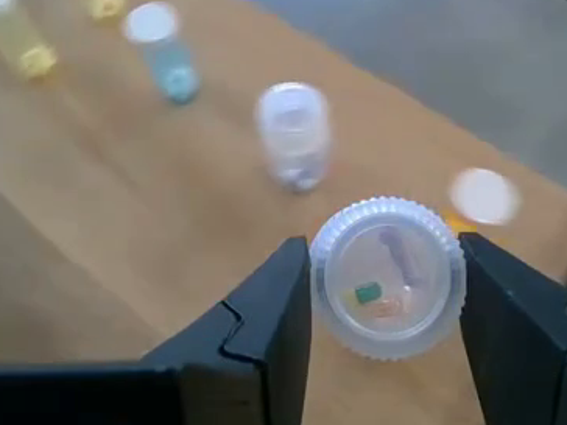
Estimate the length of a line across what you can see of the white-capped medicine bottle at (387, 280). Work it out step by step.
True span ≈ 3.3 cm
Edge pixels: (387, 196), (387, 358)
Span in pixels = 358 - 196 = 162 px
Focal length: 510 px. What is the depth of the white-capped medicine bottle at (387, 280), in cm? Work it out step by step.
Distance = focal length × true span / span in pixels = 510 × 3.3 / 162 = 10.4 cm
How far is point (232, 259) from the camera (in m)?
0.269
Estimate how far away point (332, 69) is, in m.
0.323
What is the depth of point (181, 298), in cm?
26.0
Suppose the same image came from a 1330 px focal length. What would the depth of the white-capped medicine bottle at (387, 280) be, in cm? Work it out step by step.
Distance = focal length × true span / span in pixels = 1330 × 3.3 / 162 = 27.1 cm
